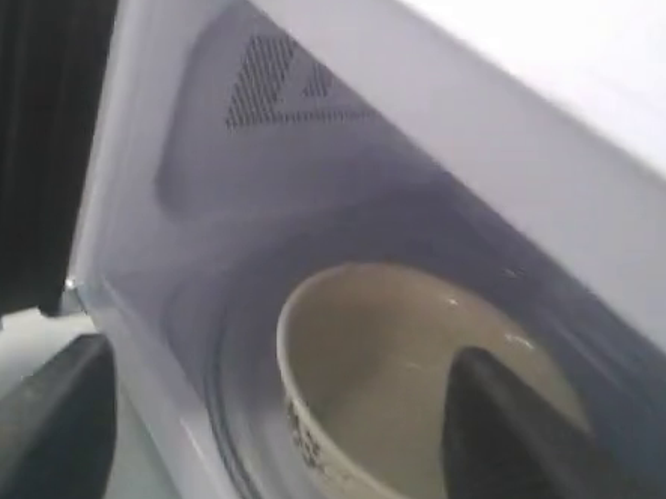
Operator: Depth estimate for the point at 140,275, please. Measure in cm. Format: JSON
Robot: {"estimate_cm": 32.8}
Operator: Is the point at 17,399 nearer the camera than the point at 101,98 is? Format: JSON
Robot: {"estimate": true}
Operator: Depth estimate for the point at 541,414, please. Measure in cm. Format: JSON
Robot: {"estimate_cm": 10.3}
